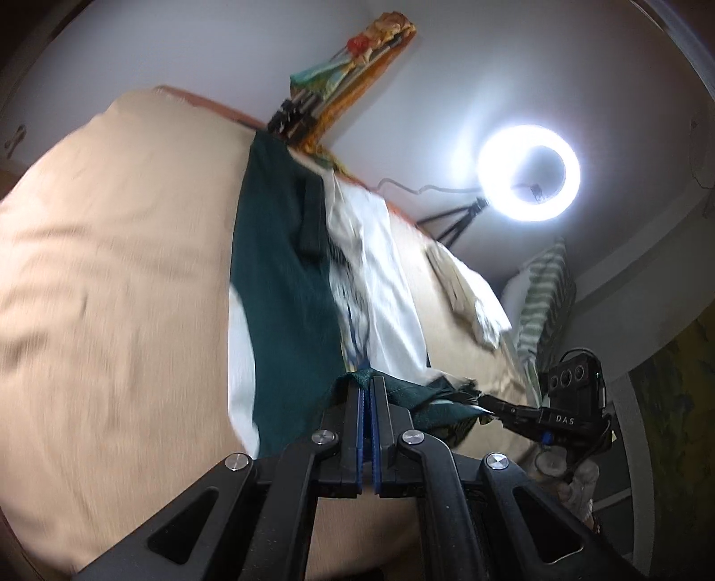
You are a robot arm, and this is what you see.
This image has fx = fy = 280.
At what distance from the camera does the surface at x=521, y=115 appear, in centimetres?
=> 44.5 centimetres, roughly.
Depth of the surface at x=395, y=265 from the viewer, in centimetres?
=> I'd say 43.4 centimetres.
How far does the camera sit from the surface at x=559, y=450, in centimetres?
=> The surface at x=559, y=450 sits about 21.9 centimetres away.
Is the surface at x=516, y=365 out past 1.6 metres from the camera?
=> No
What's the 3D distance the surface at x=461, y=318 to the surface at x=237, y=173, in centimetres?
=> Close to 48.6 centimetres.
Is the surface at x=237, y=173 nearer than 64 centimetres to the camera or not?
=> Yes
